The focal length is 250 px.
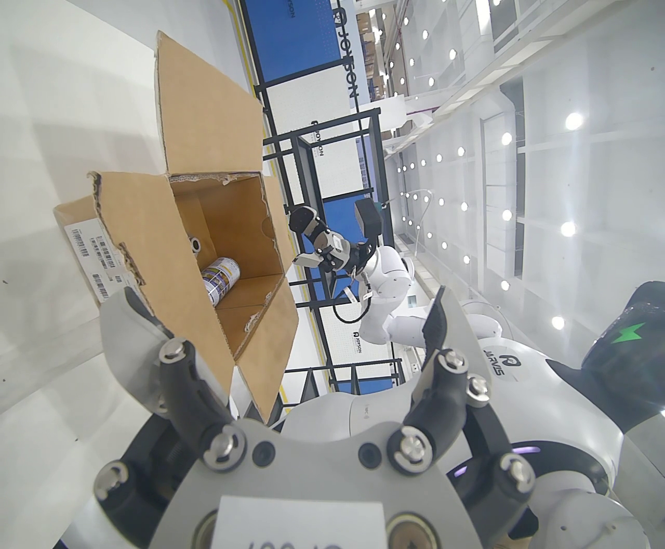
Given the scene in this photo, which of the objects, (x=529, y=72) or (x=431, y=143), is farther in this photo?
(x=431, y=143)

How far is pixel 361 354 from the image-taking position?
3858 millimetres

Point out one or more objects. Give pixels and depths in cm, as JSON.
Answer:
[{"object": "box", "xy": [209, 120], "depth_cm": 28.4}]

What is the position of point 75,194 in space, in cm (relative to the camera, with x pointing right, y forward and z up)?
(-30.5, 29.3, 10.7)

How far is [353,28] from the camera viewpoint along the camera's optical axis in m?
2.659

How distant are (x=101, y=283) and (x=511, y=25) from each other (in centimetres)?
551.6

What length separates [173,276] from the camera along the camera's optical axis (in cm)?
20.0

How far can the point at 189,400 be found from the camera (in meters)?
0.069

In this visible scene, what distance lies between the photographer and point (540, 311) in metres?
4.183

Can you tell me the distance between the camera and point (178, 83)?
225 mm

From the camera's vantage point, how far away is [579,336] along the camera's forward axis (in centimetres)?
391.2

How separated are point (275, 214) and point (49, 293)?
1.313ft

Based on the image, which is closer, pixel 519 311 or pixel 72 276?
pixel 72 276

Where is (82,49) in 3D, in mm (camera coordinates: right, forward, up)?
(-333, 304, 324)

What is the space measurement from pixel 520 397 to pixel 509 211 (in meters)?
5.159

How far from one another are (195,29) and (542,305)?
591.6 centimetres

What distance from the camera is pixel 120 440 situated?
305mm
